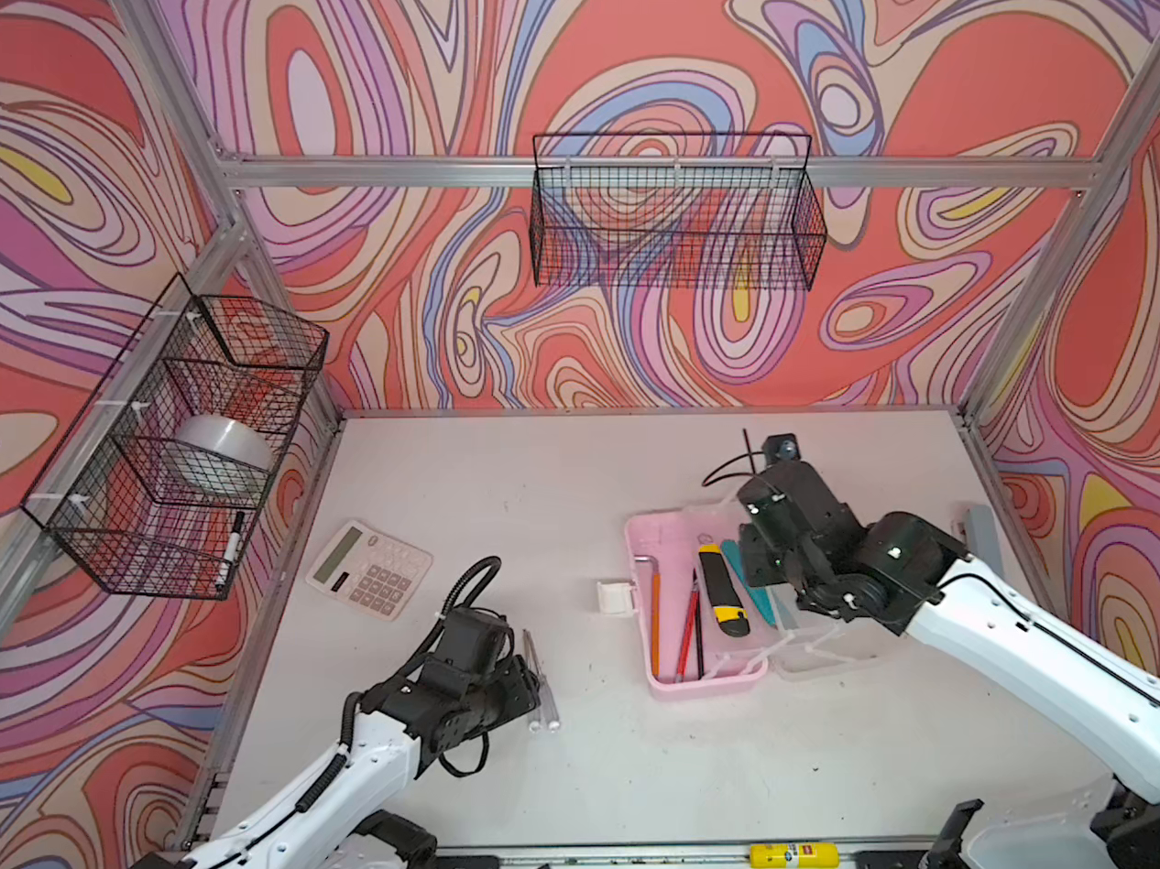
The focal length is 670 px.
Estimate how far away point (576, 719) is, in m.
0.876
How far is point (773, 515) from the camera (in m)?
0.558
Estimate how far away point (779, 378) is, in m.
1.234
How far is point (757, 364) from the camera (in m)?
1.216
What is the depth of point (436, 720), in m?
0.596
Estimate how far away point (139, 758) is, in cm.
77.8
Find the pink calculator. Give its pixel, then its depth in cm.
(365, 566), 99.9 cm
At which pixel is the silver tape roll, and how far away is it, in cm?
(217, 441), 75.0 cm
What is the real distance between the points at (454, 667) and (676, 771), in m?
0.345
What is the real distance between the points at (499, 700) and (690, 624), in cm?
30.9
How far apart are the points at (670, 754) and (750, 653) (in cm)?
16.7
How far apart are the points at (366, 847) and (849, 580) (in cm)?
50.6
